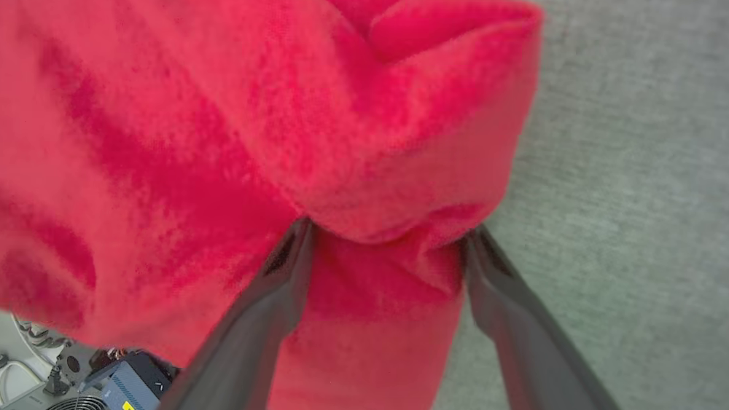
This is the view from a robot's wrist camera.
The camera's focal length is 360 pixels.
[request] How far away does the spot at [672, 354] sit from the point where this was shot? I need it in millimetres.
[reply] About 93 mm
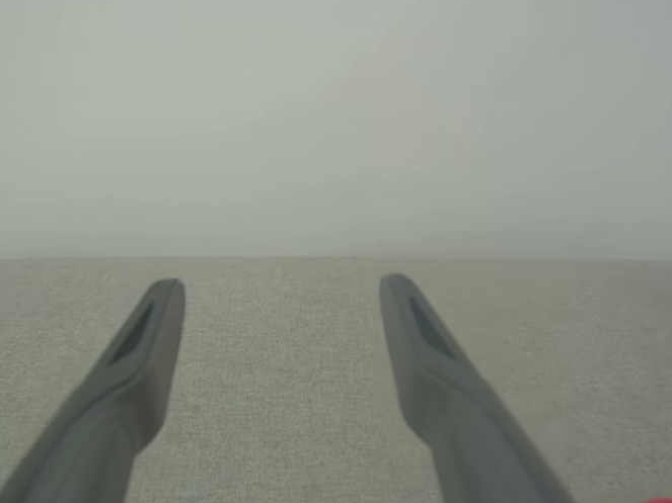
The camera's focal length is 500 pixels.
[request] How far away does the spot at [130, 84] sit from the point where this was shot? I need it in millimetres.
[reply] About 543 mm
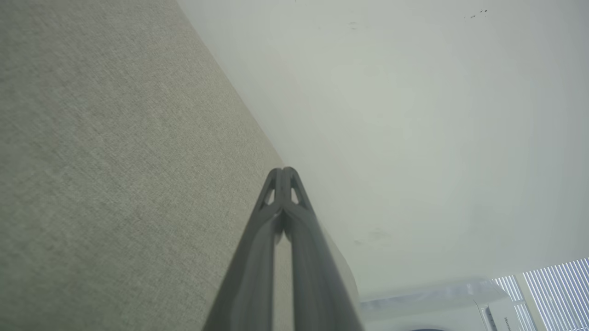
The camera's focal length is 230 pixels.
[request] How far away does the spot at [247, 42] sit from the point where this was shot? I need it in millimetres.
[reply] About 529 mm
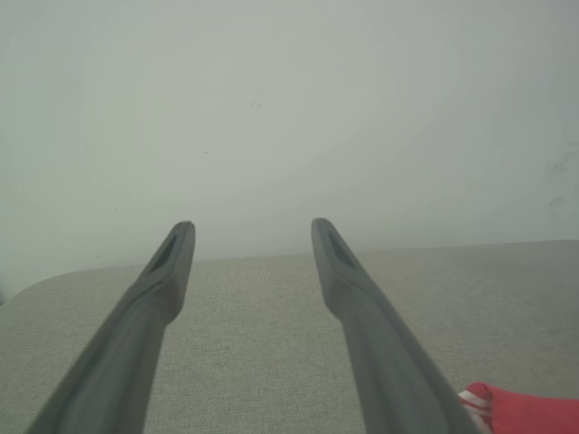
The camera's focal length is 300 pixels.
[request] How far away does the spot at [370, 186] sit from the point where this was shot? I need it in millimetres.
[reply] About 674 mm
